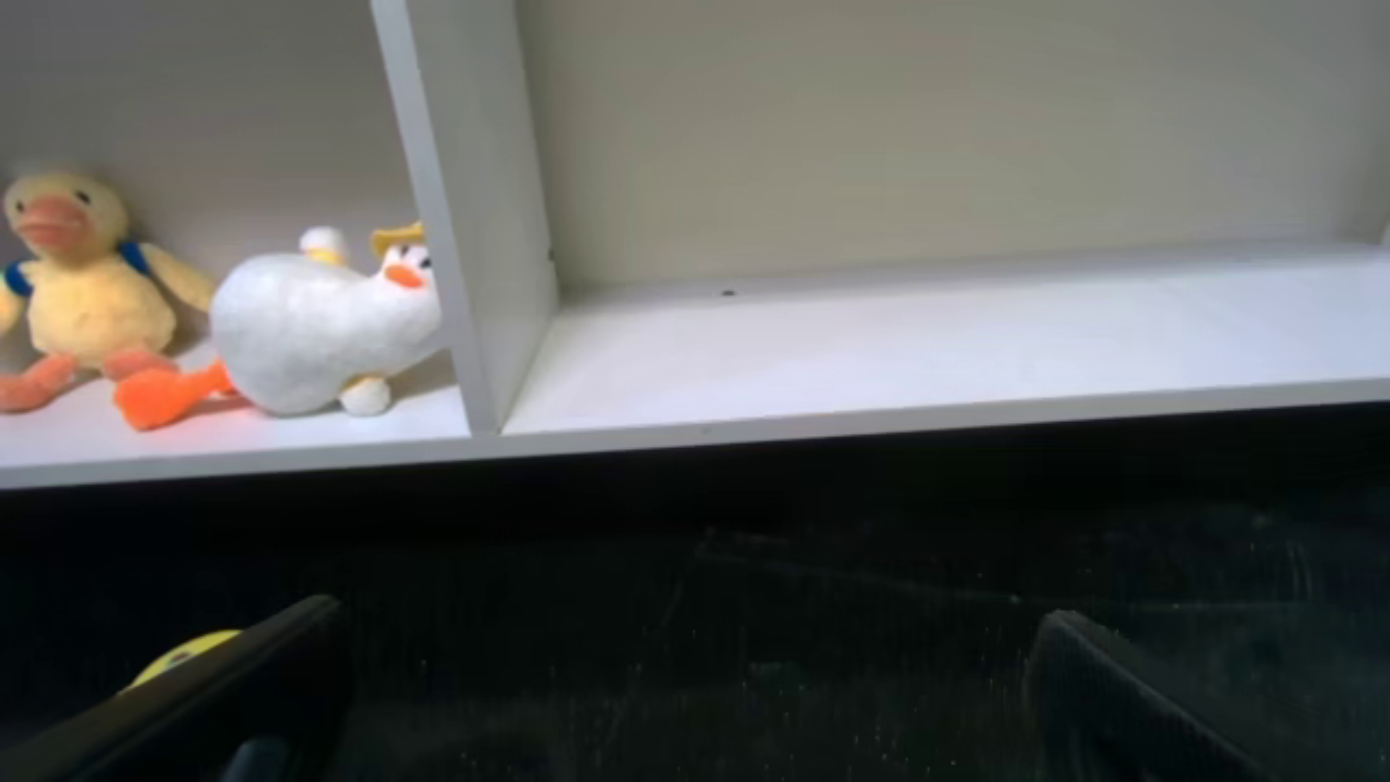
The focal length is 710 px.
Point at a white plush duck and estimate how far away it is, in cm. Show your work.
Position in the image: (320, 329)
Opposite edges: (271, 255), (281, 414)
Size in pixels = √((281 − 271)² + (414 − 255)²) = 159 px
True size ≈ 7.3 cm
Depth = focal length × true size ÷ size in pixels = 710 × 7.3 ÷ 159 = 32.6 cm
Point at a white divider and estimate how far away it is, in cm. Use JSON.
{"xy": [450, 44], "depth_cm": 28.6}
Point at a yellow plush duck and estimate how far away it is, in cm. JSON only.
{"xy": [83, 285], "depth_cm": 37.9}
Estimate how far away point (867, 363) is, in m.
0.36
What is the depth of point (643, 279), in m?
0.49
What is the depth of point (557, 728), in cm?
27.8
